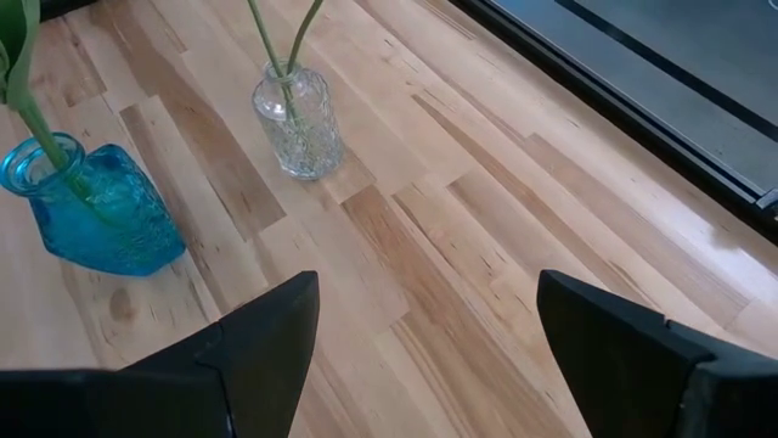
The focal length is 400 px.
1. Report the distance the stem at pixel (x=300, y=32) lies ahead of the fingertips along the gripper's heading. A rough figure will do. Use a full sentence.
The remaining forward travel before the fingers are even with the stem at pixel (x=300, y=32) is 21 cm.
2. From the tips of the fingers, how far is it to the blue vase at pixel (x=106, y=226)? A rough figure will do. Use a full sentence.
From the fingertips, the distance to the blue vase at pixel (x=106, y=226) comes to 26 cm.
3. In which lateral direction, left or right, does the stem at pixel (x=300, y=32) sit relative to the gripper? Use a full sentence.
Compared with the jaws, the stem at pixel (x=300, y=32) is off to the left.
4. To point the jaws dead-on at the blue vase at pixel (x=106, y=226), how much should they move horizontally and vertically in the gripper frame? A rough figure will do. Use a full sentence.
To line the gripper up with the blue vase at pixel (x=106, y=226) in its own frame, it should move 21 cm to the left and 4 cm down.
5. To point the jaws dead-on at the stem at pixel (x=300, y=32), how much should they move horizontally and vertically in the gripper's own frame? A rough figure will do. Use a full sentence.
Aligning the claw with the stem at pixel (x=300, y=32) in the gripper's own frame takes 8 cm to the left and 8 cm up.
